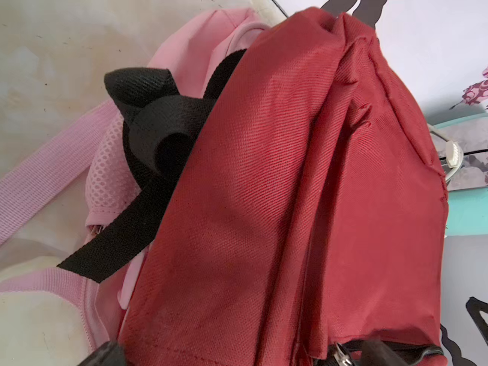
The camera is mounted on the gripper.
Looking at the gripper, is the black strap at (144, 94) off to its left or its right?
left

In the gripper frame, how far must I translate up or down so I'm aligned with the black strap at (144, 94) (mm)?
up: 83

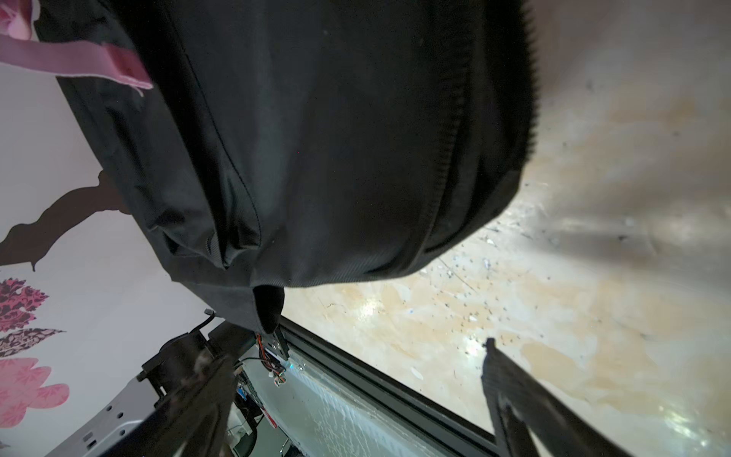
Looking at the gripper, is the pink fabric at (120, 64) off to its left or its right?
left

In the gripper frame, how far must I translate up or down so I'm aligned with the pink fabric at (120, 64) (mm)?
up: 98

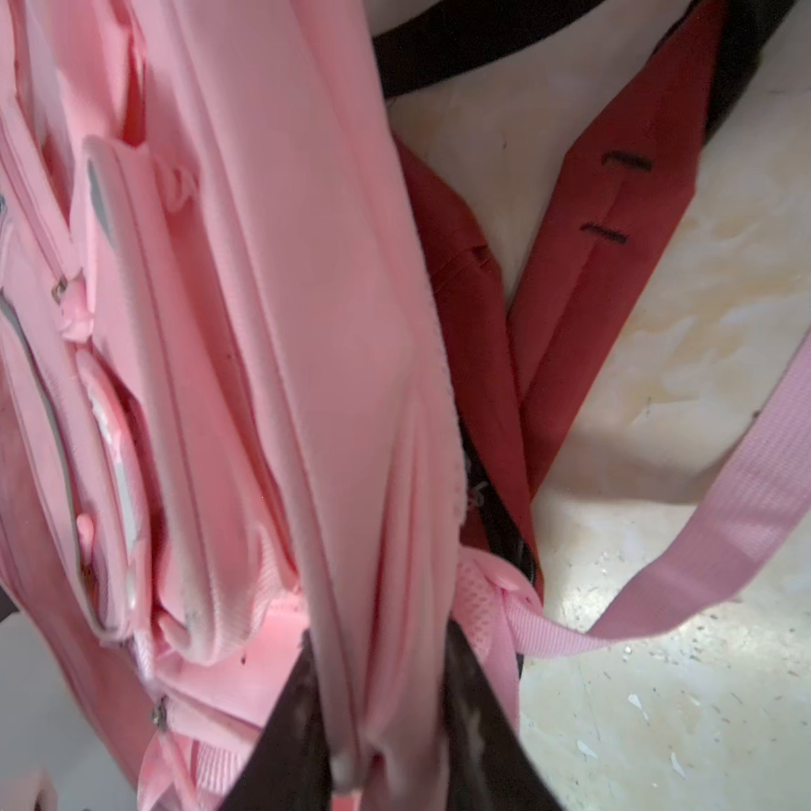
Looking at the gripper, is the pink strap at (791, 446) off to its left or its right?
right

In the gripper frame, how far must I translate up or down so I'm aligned with the pink strap at (791, 446) (mm)?
up: 3

